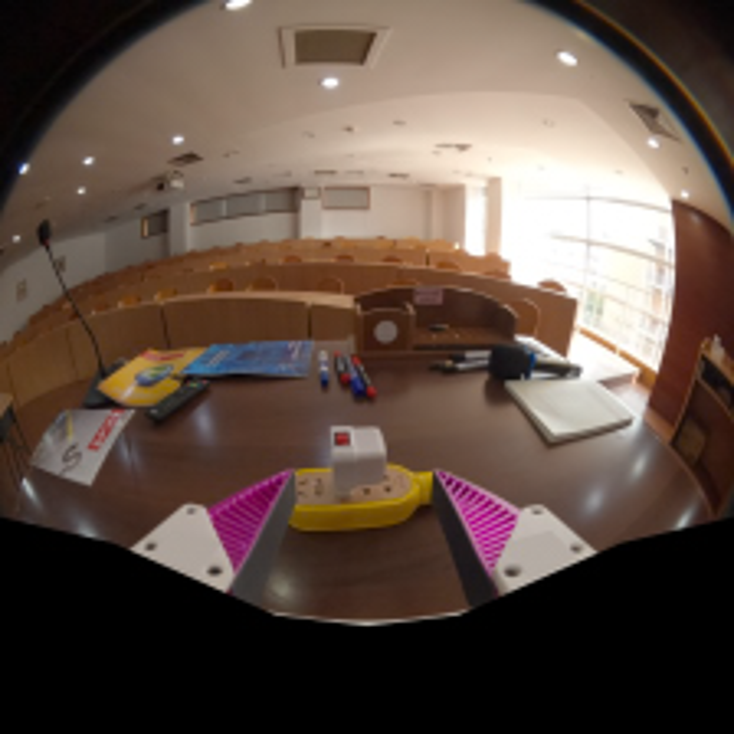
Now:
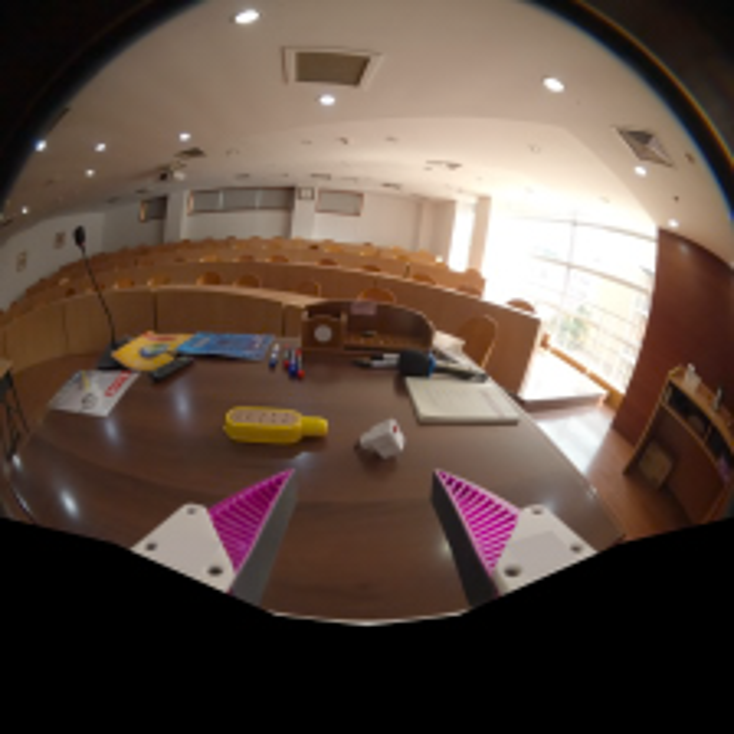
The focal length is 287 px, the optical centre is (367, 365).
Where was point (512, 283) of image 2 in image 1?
[535, 264]
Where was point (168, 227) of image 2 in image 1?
[173, 241]
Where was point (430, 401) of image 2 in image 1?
[551, 411]
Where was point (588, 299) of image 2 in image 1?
[610, 275]
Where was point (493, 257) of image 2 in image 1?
[510, 239]
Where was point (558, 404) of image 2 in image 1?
hidden
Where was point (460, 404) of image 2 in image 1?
[580, 410]
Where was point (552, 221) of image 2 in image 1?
[565, 198]
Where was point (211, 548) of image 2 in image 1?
on the gripper
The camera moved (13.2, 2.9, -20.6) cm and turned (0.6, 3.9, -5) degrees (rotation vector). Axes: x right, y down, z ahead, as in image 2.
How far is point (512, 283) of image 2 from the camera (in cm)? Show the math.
In image 1: (535, 264)
Lens distortion: too large to triangulate
Depth ≈ 516.0 cm
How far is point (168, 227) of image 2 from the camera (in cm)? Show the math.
In image 1: (173, 241)
Lens distortion: too large to triangulate
Depth ≈ 540.8 cm
